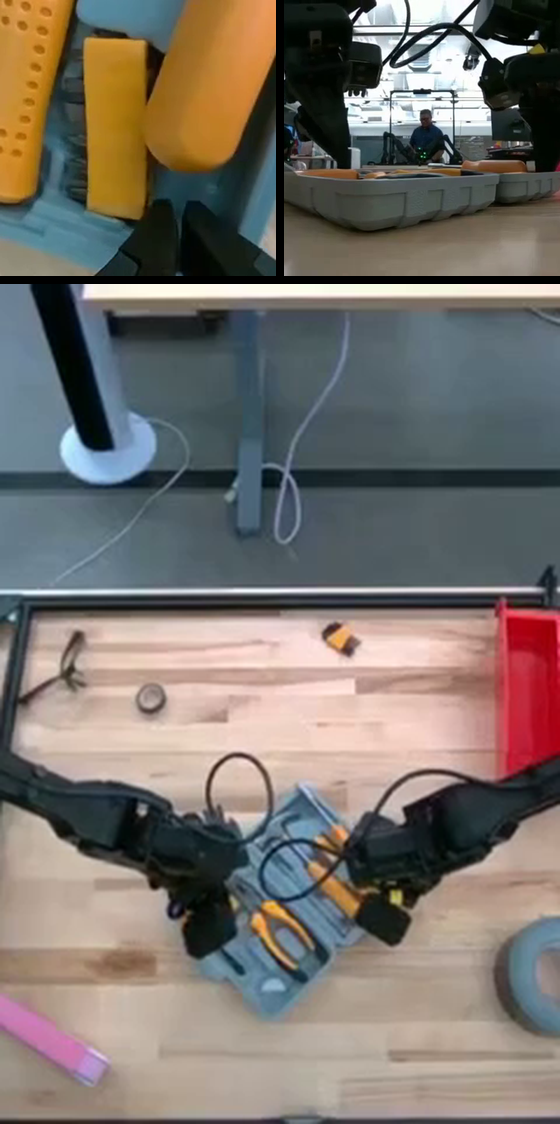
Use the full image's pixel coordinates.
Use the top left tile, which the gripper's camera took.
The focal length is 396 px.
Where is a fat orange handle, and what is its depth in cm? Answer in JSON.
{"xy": [235, 48], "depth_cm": 8.3}
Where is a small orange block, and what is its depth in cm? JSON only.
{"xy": [113, 127], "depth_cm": 10.2}
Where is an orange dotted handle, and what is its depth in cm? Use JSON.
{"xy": [13, 60], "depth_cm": 10.0}
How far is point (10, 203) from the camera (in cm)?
11.1
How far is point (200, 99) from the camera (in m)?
0.09
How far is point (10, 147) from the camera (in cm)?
10.5
